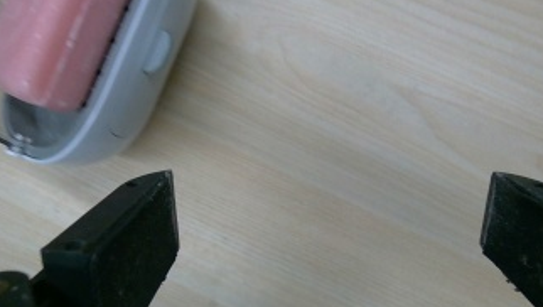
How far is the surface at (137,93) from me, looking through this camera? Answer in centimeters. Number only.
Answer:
16.5
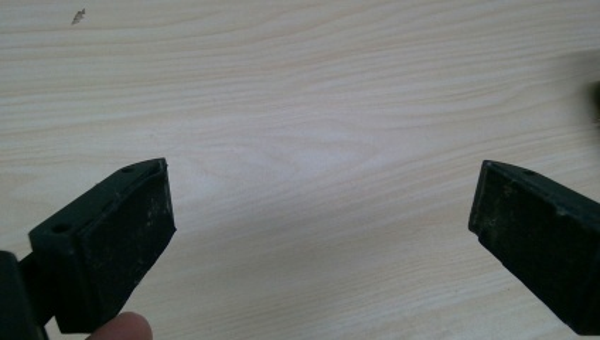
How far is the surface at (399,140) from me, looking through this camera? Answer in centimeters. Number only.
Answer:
21.9
